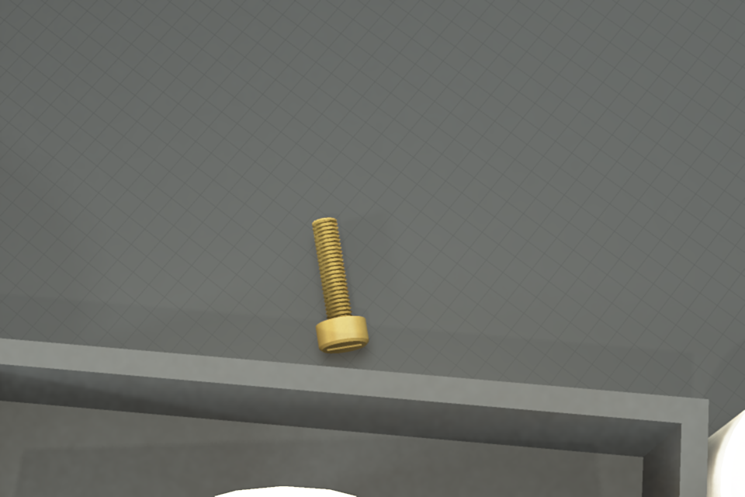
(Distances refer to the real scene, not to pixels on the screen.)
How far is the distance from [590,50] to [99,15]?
201 mm

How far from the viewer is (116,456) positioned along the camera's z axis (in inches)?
20.69

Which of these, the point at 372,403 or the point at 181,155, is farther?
the point at 181,155

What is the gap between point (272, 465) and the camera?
52.4cm

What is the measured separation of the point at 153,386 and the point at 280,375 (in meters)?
0.05

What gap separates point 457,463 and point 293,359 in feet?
0.24

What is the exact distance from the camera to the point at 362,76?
0.57 m

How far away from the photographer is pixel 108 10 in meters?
0.58

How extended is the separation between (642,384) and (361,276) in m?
0.11

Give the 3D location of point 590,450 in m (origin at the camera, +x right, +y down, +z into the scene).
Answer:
(0.080, 0.073, 0.518)

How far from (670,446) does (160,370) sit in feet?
0.56

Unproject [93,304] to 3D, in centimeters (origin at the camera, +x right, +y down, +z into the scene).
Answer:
(-10.7, 2.1, 54.6)

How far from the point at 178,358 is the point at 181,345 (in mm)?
79

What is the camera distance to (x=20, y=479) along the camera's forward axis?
0.52 m

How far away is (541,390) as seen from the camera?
1.502ft

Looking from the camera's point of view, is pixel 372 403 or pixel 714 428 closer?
pixel 372 403

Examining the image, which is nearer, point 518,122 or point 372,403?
point 372,403

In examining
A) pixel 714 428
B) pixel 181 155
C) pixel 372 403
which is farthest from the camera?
pixel 181 155

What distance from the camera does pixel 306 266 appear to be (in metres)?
0.55

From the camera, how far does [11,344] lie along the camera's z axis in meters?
0.46

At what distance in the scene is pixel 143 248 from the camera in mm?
552

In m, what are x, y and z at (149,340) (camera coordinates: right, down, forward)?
(-0.085, 0.035, 0.541)

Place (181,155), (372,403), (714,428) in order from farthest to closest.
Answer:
(181,155) → (714,428) → (372,403)
